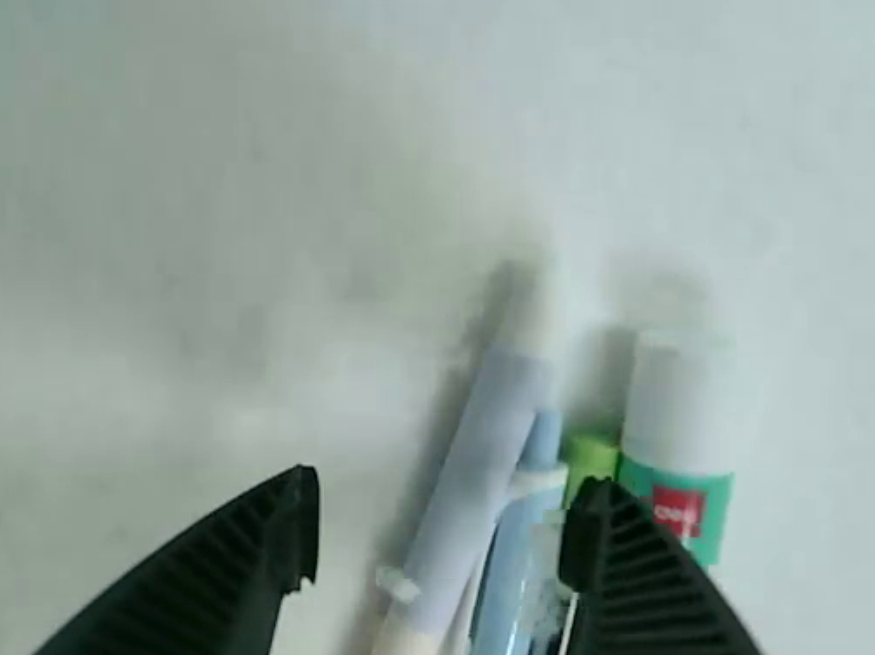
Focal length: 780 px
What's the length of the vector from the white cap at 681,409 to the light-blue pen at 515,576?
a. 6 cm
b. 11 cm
a
